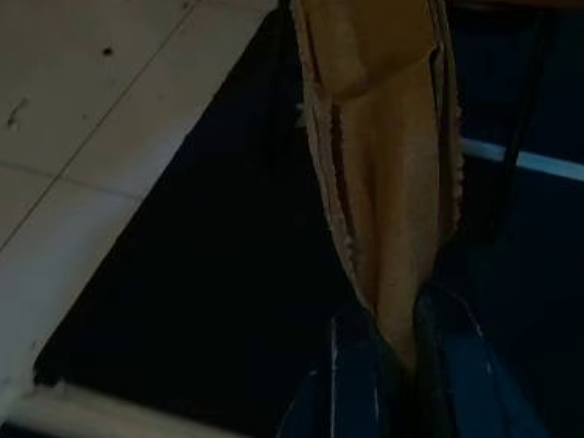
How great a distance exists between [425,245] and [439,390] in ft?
0.102

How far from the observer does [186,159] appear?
3.690 ft

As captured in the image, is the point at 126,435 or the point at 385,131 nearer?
the point at 385,131

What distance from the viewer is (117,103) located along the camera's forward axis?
4.033 ft

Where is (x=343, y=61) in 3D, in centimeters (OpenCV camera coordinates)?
(1.0, -2.9, 11.7)

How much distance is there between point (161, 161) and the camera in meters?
1.127

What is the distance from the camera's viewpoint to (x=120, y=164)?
113.0 centimetres

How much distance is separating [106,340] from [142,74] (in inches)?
22.88

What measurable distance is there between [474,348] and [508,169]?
89.7 cm

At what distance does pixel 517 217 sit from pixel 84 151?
75.2 cm

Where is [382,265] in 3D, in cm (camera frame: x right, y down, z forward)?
(1.5, 0.7, 10.1)

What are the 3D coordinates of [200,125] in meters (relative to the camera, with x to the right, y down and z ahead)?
(-0.165, -0.170, 1.175)

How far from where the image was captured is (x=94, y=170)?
112.7cm

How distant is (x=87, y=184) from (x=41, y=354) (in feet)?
1.022

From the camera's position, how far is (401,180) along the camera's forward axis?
0.339 ft

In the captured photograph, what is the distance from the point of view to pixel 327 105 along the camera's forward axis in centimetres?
11.5

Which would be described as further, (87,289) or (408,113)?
(87,289)

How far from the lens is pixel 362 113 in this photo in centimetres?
11.1

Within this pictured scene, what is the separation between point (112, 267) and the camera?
997mm

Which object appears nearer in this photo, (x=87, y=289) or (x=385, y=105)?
(x=385, y=105)
